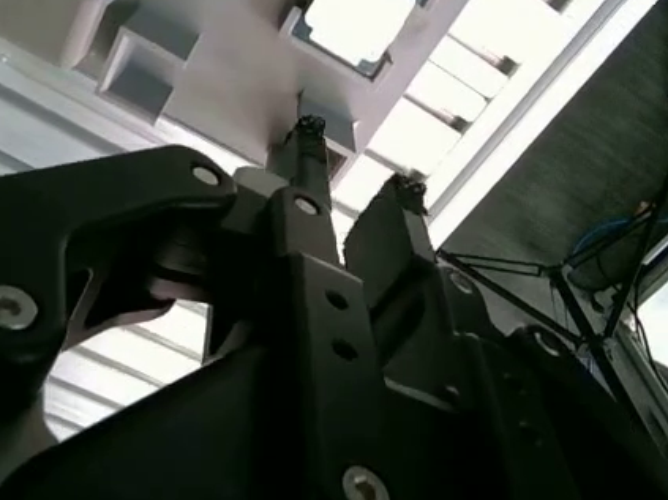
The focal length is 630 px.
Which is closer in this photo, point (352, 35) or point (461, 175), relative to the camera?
point (352, 35)

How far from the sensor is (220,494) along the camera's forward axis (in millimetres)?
64

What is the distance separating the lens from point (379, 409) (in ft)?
0.25

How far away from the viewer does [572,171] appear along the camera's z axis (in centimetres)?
134.0

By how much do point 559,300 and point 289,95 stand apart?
1.17 metres

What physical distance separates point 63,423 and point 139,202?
17.82 inches

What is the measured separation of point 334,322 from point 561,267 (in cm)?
132.9

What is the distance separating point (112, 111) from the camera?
1.128ft

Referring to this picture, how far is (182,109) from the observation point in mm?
338

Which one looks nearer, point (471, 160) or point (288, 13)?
point (288, 13)

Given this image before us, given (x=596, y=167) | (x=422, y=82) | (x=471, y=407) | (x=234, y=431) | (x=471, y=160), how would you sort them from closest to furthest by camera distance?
(x=234, y=431), (x=471, y=407), (x=422, y=82), (x=471, y=160), (x=596, y=167)

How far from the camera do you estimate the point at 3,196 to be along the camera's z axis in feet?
0.26

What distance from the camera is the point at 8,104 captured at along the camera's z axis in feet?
1.11

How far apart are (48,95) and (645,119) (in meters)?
1.23

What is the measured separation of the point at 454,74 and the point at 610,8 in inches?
3.29

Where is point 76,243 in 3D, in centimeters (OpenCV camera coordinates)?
(-3.5, -0.1, 8.4)

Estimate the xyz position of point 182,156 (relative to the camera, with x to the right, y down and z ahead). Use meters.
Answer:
(-0.027, -0.017, 0.110)

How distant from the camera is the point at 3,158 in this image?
0.36 m

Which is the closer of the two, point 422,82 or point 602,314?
point 422,82

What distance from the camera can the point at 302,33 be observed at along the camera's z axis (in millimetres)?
305

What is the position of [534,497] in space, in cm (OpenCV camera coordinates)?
(2.4, 2.9, 7.6)

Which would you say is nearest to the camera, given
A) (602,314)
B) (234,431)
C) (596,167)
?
(234,431)

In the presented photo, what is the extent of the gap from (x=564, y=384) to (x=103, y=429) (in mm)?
78
